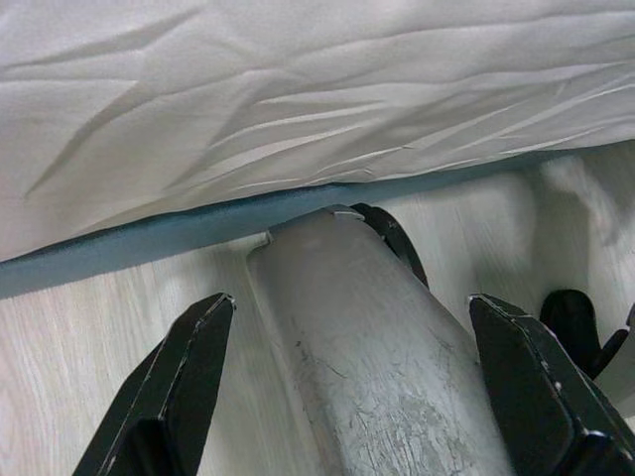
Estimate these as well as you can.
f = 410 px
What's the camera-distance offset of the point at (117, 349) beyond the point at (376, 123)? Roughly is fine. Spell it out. three hundred millimetres
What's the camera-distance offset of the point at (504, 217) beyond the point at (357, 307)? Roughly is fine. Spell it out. four hundred twenty-nine millimetres
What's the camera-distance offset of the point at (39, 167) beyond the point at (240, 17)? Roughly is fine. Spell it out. forty millimetres
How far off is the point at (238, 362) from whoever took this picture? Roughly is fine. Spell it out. four hundred eighty-eight millimetres
